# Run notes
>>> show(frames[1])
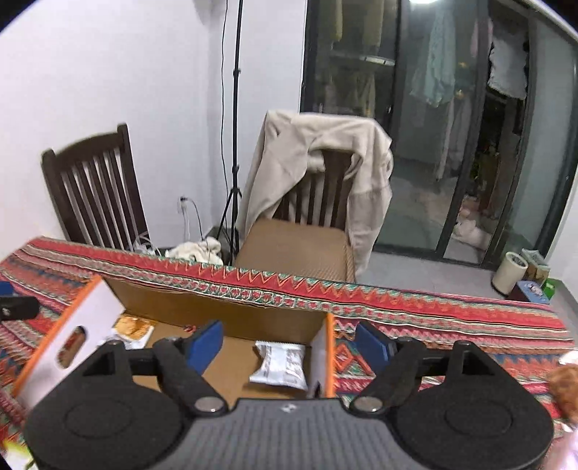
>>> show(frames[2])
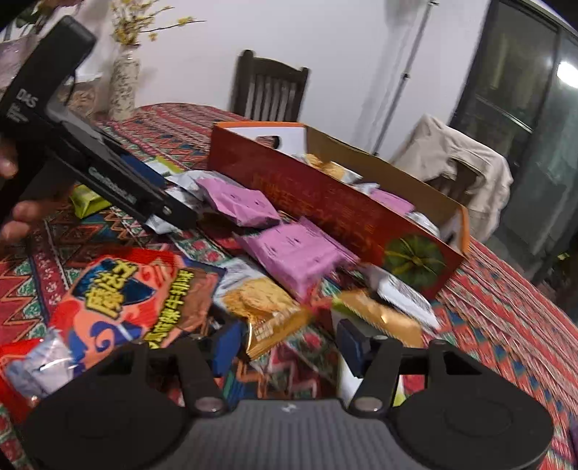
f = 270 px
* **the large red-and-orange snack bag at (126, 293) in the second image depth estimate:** 0.128 meters.
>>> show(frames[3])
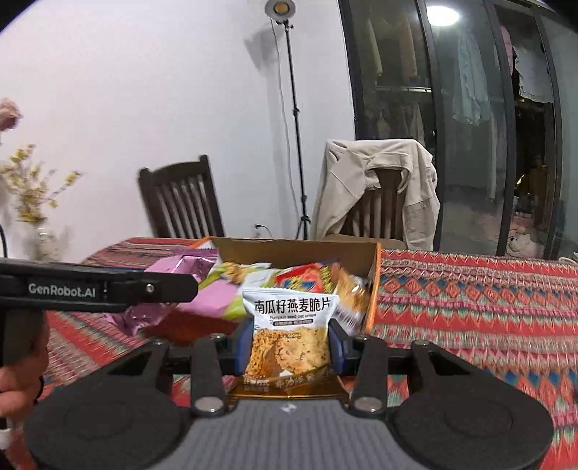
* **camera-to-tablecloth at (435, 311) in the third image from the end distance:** 0.381 meters.
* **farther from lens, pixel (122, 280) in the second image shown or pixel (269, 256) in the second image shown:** Pixel (269, 256) in the second image shown.
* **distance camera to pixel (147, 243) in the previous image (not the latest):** 0.206 meters.
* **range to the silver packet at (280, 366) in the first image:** 0.265 meters.
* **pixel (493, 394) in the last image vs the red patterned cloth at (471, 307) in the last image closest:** Pixel (493, 394) in the last image.
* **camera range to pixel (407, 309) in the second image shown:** 0.167 meters.
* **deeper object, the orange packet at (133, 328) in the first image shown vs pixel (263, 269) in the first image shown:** Pixel (263, 269) in the first image shown.
